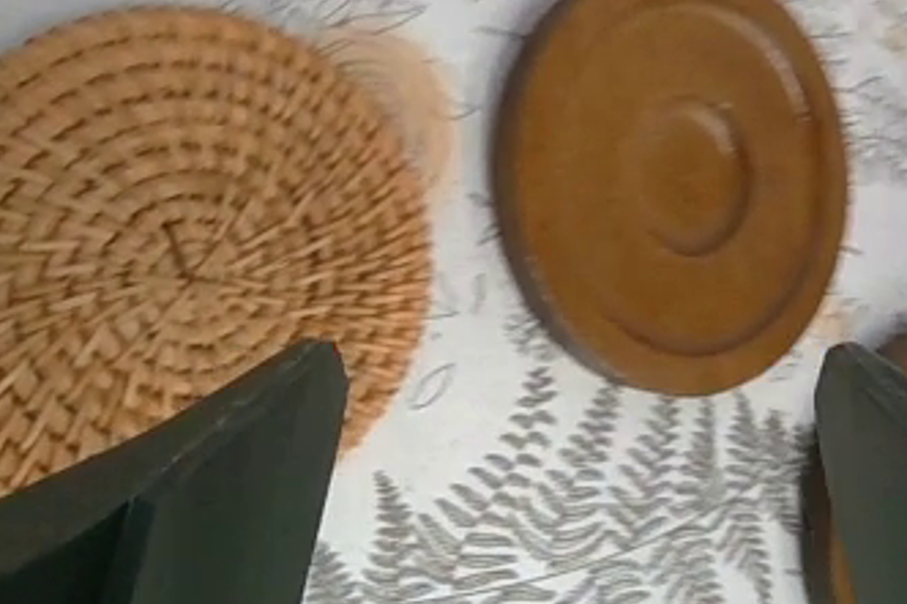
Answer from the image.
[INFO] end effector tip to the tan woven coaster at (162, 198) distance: 9.2 cm
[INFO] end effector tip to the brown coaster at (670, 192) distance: 12.0 cm
